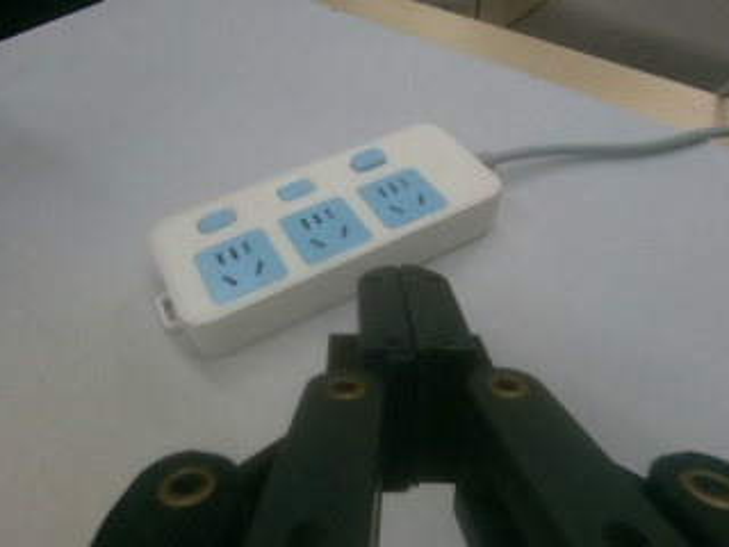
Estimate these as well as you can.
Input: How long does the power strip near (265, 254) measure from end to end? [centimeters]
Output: 17.6 cm
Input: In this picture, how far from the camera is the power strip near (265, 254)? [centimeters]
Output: 21.9 cm
